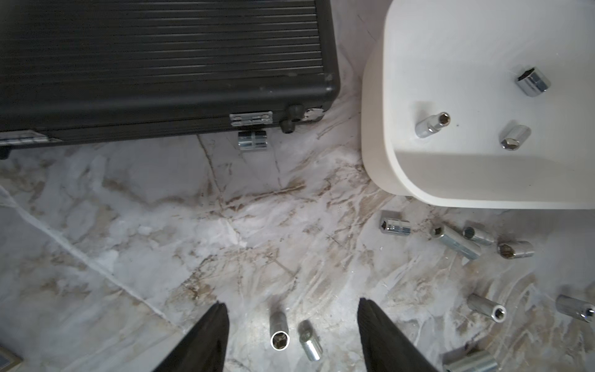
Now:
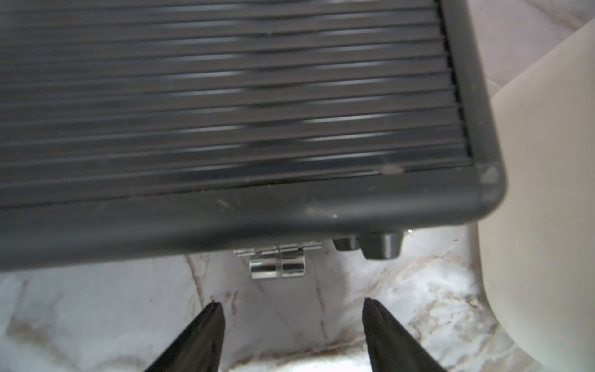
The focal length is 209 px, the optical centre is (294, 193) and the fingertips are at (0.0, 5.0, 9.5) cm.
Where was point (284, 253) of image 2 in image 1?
[255, 128]
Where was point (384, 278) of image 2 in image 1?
[312, 156]
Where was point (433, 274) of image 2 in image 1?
[338, 154]
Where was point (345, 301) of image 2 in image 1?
[291, 167]
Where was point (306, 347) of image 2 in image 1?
[270, 191]
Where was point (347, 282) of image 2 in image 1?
[291, 157]
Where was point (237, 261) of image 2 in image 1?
[230, 147]
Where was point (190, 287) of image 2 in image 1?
[205, 160]
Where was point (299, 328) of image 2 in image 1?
[266, 181]
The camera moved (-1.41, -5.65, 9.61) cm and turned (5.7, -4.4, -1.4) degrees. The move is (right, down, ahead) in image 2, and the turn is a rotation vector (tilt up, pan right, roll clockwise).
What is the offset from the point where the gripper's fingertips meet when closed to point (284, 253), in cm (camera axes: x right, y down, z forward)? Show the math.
Match in image 1: (255, 128)
Lens distortion: small, but non-square pixels can throw off triangulation
Estimated depth ≈ 10.3 cm
Right of the camera ≈ -0.5 cm
Down from the camera ≈ 2.8 cm
From the fingertips = (right, down, depth) - fingertips = (-0.5, 2.8, 10.3) - (0.0, 5.0, 9.5) = (-0.5, -2.2, 0.8) cm
If I closed now, would that point be between the fingertips? no
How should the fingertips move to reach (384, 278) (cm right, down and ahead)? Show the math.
Match in image 1: (312, 156)
Lens distortion: small, but non-square pixels can throw off triangulation
Estimated depth ≈ 11.3 cm
Right of the camera ≈ 4.9 cm
Down from the camera ≈ 4.3 cm
From the fingertips = (right, down, depth) - fingertips = (4.9, 4.3, 11.3) - (0.0, 5.0, 9.5) = (4.9, -0.7, 1.8) cm
If I closed now, would that point be between the fingertips? no
